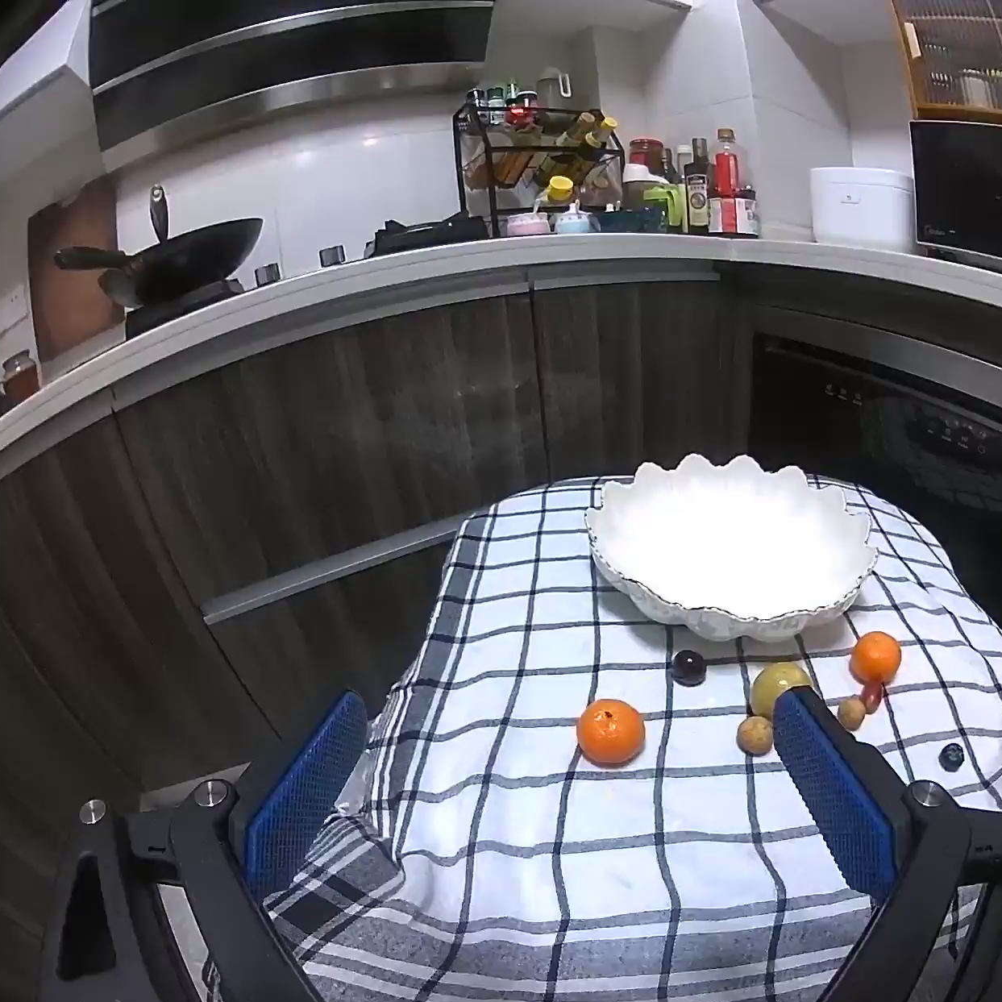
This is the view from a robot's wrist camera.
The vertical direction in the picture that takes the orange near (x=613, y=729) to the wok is up.
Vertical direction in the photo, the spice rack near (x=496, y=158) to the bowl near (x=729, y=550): down.
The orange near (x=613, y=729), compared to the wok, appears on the right side in the image.
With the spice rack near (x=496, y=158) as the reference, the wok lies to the left in the picture.
